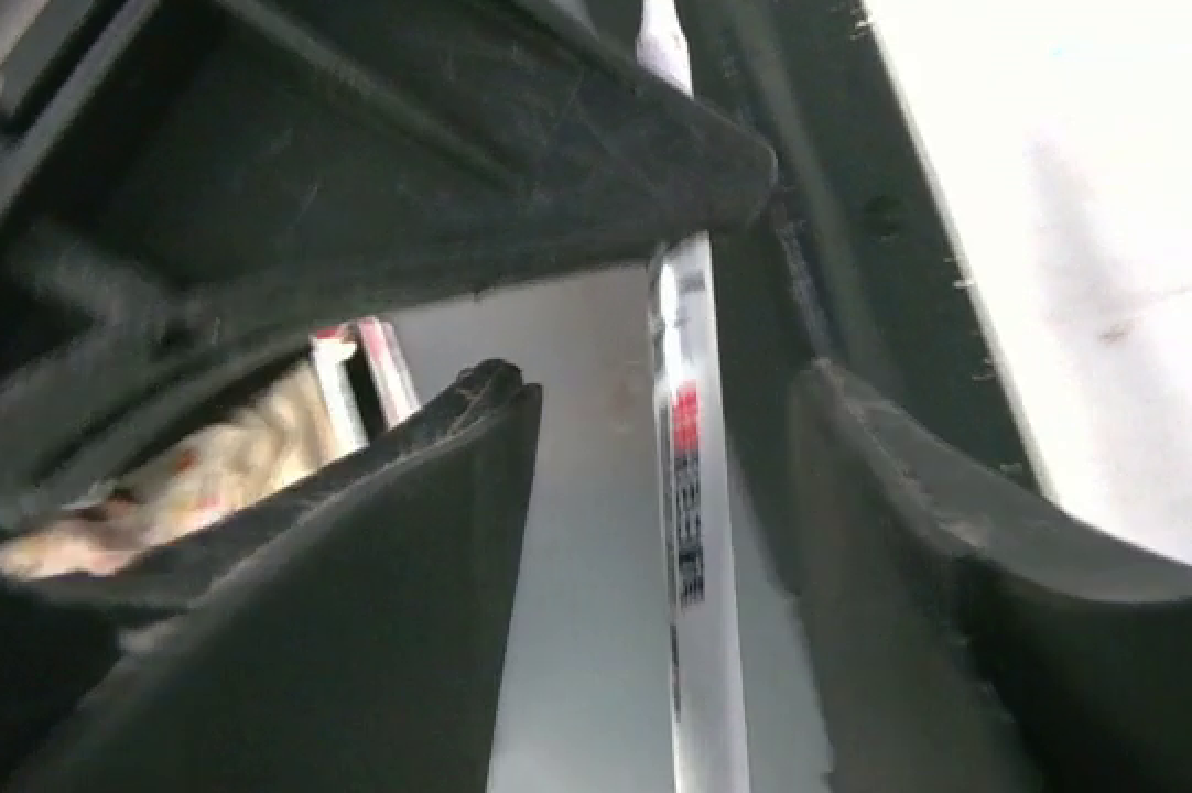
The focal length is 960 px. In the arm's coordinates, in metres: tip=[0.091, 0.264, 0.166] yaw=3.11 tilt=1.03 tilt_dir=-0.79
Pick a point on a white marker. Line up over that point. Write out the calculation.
White marker: at (690, 424)
Where the gripper would land: (1133, 240)
Gap right in the picture ≈ 0.012 m (measured parallel to the ground, though from here the point appears left of the landing spot)
Gap up in the picture ≈ -0.003 m
Picture right, in the arm's axes = (cos(yaw), sin(yaw)) = (cos(3.11), sin(3.11)) = (-1.000, 0.032)
Picture up, in the arm's axes = (-sin(yaw), cos(yaw)) = (-0.032, -1.000)
Move = gap right × picture right + gap up × picture up = 0.012 × (-1.000, 0.032) + (-0.003) × (-0.032, -1.000) = (-0.012, 0.003) m
Target = tip + move = (0.091, 0.264) + (-0.012, 0.003) = (0.079, 0.267) m
Length of the move = √((-0.012)² + 0.003²) = 0.012 m
Lined up already (within 0.02 m)? 0.012 < 0.02, so yes
